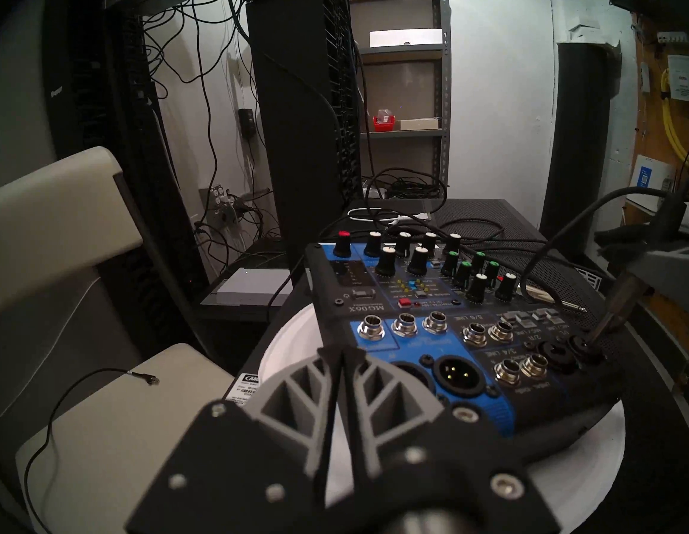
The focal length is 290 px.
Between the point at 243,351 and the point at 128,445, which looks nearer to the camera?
the point at 128,445

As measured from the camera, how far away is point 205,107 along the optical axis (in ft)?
4.462

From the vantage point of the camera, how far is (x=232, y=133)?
1.627 m

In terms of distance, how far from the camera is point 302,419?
84mm

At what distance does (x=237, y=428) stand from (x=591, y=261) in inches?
78.13

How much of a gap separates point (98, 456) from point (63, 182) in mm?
473

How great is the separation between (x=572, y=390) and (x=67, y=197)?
0.703 m

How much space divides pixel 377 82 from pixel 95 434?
1864mm

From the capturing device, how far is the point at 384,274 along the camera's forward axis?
0.641 ft

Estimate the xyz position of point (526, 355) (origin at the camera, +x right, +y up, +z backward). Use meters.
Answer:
(0.083, -0.040, -0.124)

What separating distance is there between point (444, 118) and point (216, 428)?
5.454 ft

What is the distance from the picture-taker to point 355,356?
0.353ft

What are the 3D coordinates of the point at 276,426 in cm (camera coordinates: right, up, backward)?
(-1.8, -4.2, -7.2)

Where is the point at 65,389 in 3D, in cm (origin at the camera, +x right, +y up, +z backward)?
(-83.4, -36.1, -68.8)

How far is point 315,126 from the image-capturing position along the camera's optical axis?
51.7 centimetres

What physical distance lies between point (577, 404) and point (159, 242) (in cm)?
109.2

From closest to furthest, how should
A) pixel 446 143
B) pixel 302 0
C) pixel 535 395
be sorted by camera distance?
pixel 535 395 → pixel 302 0 → pixel 446 143

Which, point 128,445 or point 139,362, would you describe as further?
point 139,362

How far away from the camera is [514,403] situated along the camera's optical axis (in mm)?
104

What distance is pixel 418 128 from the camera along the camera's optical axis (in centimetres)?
138.6

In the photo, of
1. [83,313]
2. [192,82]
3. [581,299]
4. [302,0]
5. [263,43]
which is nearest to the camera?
[581,299]

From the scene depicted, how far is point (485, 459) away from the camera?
5.9 centimetres

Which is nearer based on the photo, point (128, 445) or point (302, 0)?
point (128, 445)
